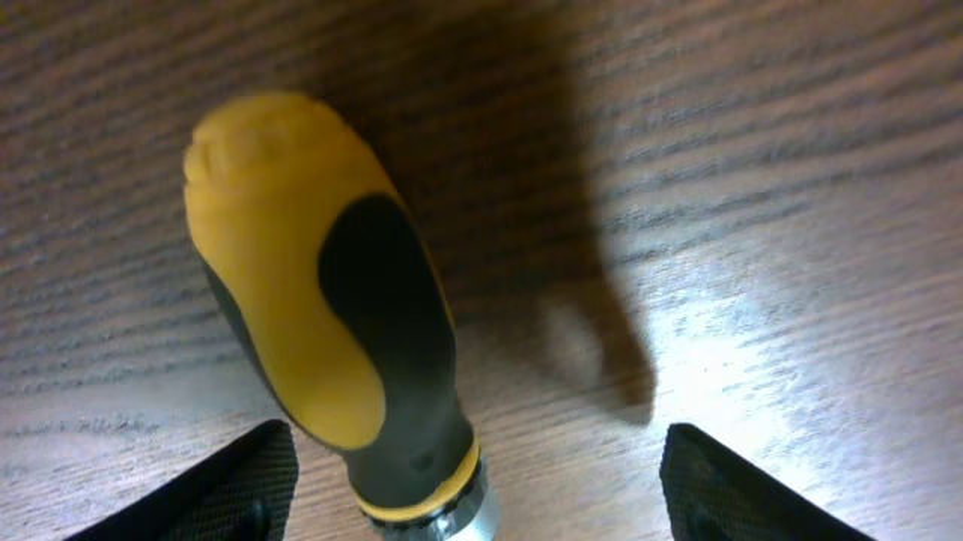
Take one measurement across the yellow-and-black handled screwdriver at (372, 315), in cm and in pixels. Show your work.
Physical size ≈ 2.8 cm
Endpoints: (256, 368), (440, 285)
Size in the image = √((440 - 256)² + (368 - 285)²) = 202 px
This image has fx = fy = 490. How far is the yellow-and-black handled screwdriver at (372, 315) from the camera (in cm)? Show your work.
Distance from the camera = focal length · physical size / size in the image = 490 · 2.8 / 202 = 6.8 cm
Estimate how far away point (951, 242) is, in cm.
9.0
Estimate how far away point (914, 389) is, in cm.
10.3
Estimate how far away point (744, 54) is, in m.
0.078
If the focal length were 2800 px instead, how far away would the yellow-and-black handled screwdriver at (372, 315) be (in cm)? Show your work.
Distance from the camera = focal length · physical size / size in the image = 2800 · 2.8 / 202 = 38.8 cm
